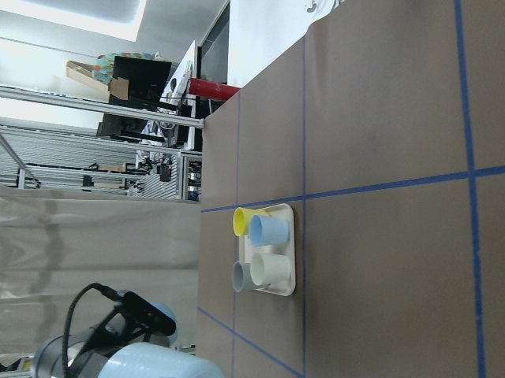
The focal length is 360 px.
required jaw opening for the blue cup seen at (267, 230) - 6.4 centimeters
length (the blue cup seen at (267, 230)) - 9.6 centimeters
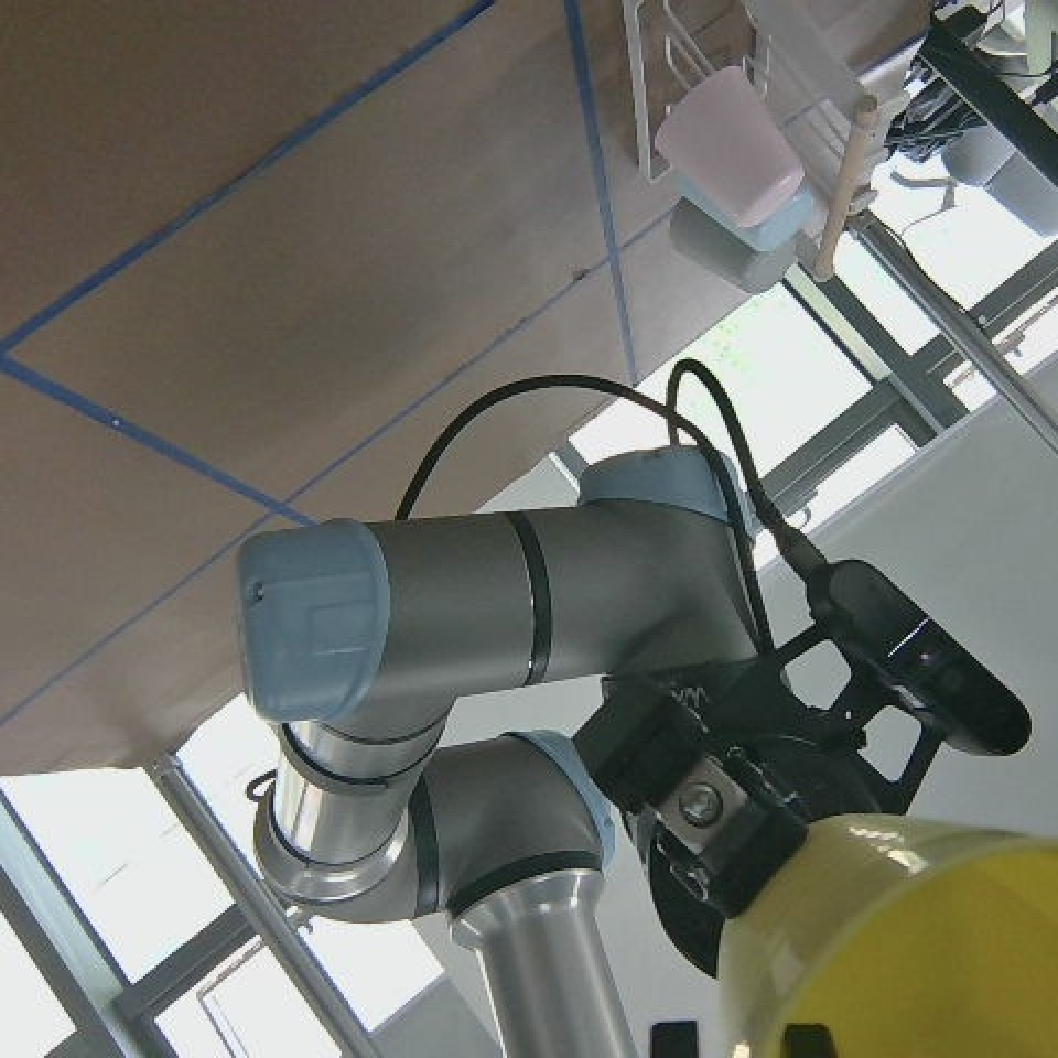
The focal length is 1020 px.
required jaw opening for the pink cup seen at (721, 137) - 6.3 centimeters
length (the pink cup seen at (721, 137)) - 9.3 centimeters
